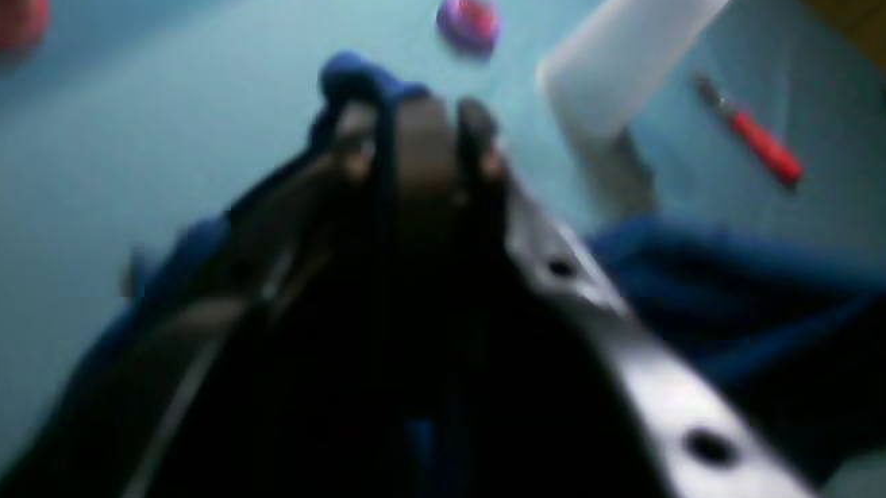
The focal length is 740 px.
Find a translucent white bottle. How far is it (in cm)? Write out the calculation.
Location: (604, 70)
Edge pixels: (603, 2), (672, 69)
Size in pixels = √((672 − 603)² + (69 − 2)²) = 96 px
True size ≈ 7.0 cm
Distance = focal length × true size ÷ size in pixels = 740 × 7.0 ÷ 96 = 54.0 cm
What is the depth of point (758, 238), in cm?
60.0
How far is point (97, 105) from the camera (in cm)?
35.9
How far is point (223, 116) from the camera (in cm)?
39.4
